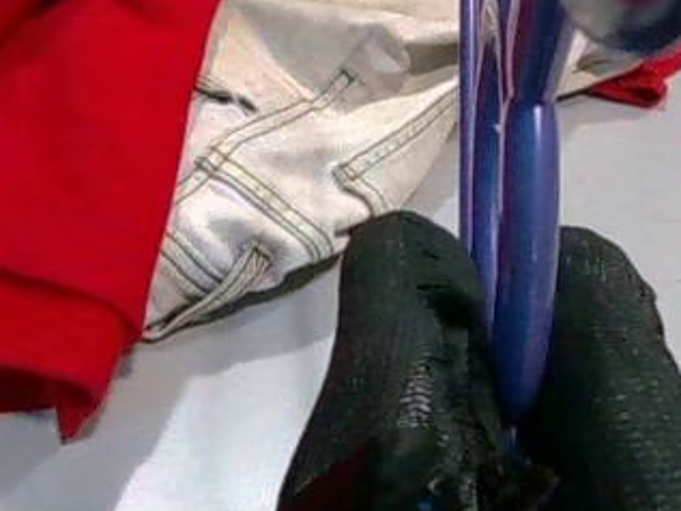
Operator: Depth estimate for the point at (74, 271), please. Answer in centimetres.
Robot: Approx. 26.5 centimetres
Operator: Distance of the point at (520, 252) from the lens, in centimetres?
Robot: Approx. 7.3 centimetres
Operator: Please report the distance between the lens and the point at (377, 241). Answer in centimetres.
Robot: Approx. 7.8 centimetres
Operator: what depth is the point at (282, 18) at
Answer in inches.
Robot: Approx. 16.2 inches
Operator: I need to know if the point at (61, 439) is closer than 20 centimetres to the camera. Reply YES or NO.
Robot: NO
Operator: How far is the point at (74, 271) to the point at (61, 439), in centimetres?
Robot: Approx. 4.9 centimetres
